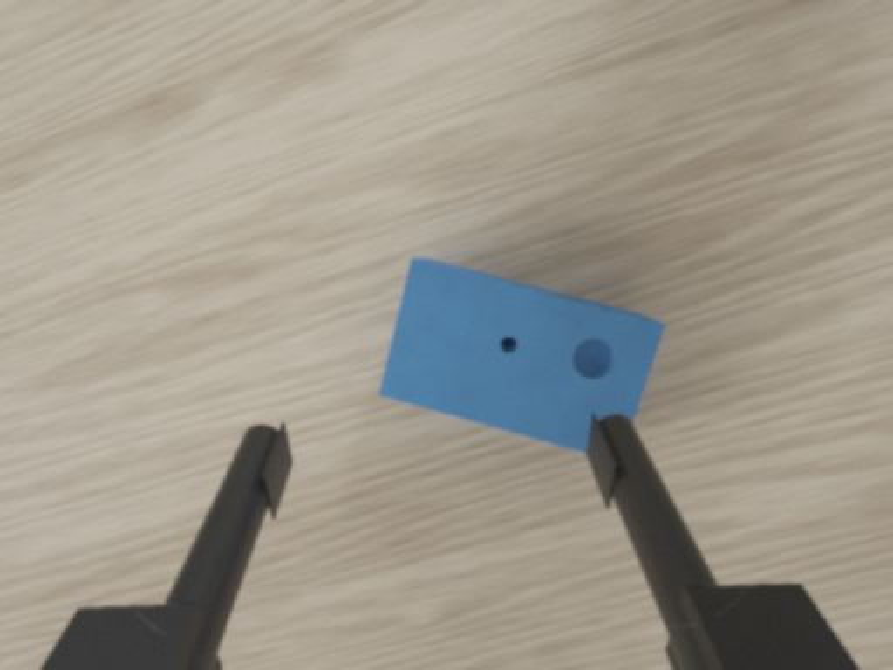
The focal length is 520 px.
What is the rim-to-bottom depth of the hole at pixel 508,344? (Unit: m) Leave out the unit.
0.011
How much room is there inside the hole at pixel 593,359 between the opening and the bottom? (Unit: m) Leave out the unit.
0.006
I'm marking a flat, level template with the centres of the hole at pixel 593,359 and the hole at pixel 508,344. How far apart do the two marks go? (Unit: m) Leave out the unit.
0.029
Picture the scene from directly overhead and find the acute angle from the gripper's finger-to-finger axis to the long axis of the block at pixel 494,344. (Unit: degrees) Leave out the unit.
16
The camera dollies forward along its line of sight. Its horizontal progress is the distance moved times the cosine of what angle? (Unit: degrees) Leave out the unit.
79
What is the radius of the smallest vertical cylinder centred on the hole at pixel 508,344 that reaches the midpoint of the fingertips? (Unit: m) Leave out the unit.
0.026
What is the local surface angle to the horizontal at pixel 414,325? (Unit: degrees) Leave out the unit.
0
